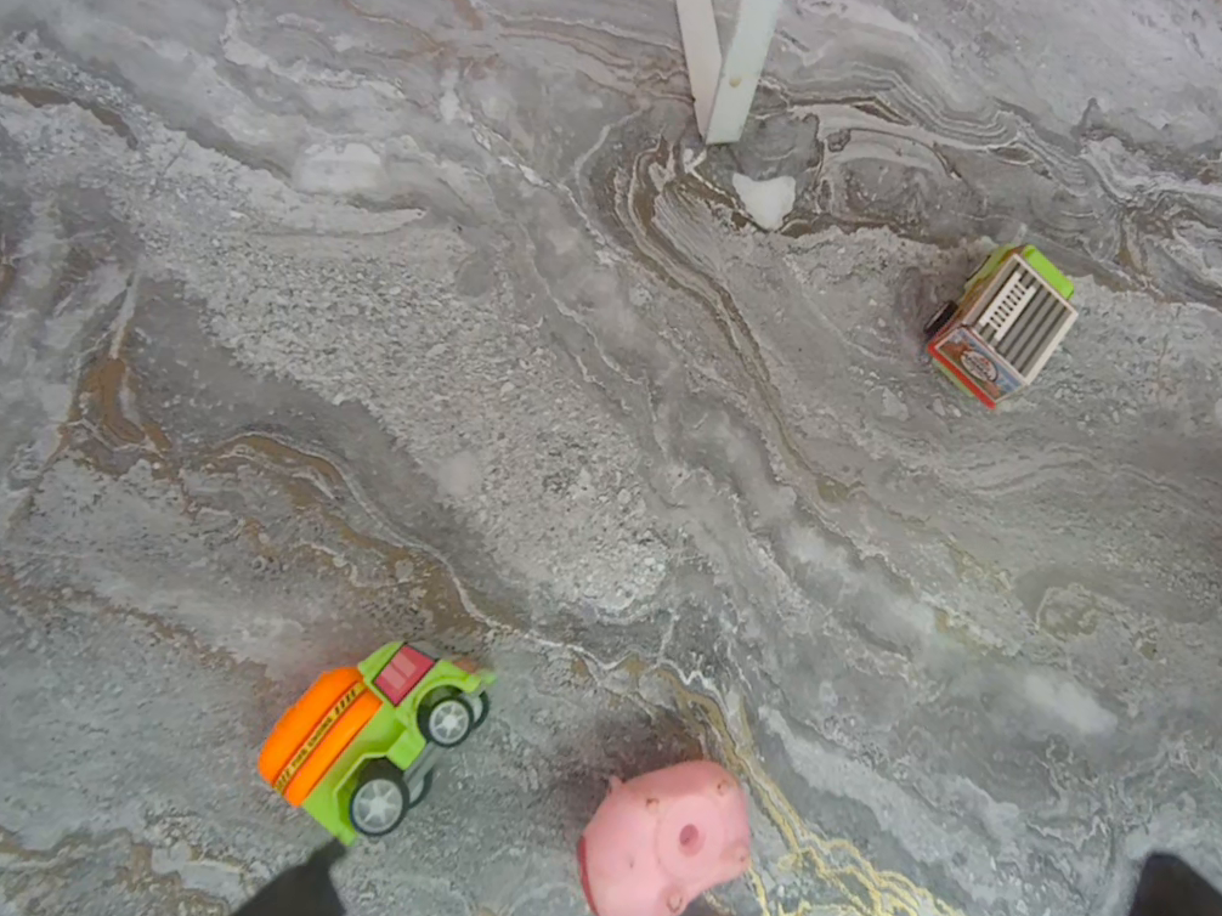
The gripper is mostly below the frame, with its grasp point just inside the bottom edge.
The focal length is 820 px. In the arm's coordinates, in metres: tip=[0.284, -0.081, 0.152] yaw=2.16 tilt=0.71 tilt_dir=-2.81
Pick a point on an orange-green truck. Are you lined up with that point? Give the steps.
Orange-green truck: pixel (375, 742)
Spot straight below the gripper: (629, 737)
Gap right in the picture ≈ -0.062 m
Gap up in the picture ≈ 0.003 m
Picture right, in the arm's axes = (cos(yaw), sin(yaw)) = (cos(2.16), sin(2.16)) = (-0.556, 0.831)
Picture up, in the arm's axes = (-sin(yaw), cos(yaw)) = (-0.831, -0.556)
Move = gap right × picture right + gap up × picture up = -0.062 × (-0.556, 0.831) + 0.003 × (-0.831, -0.556) = (0.032, -0.053) m
Target = tip + move = (0.284, -0.081) + (0.032, -0.053) = (0.316, -0.134) m
Length of the move = √(0.032² + (-0.053)²) = 0.062 m
Lined up (within 0.02 m)? 0.062 ≥ 0.02, so no
